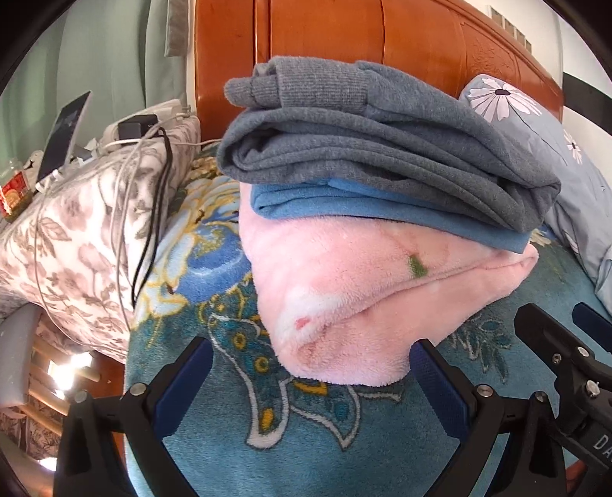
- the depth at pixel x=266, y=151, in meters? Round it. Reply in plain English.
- Along the camera's viewing axis, pixel x=266, y=151 is 0.10 m out.
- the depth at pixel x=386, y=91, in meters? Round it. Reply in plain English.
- Along the camera's viewing axis, pixel x=386, y=91 is 0.09 m out.
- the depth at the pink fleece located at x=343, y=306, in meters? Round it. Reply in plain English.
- Along the camera's viewing axis, the pink fleece located at x=343, y=306 is 0.10 m out.
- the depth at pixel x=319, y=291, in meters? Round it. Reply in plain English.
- Along the camera's viewing axis, pixel x=319, y=291 is 0.10 m out.
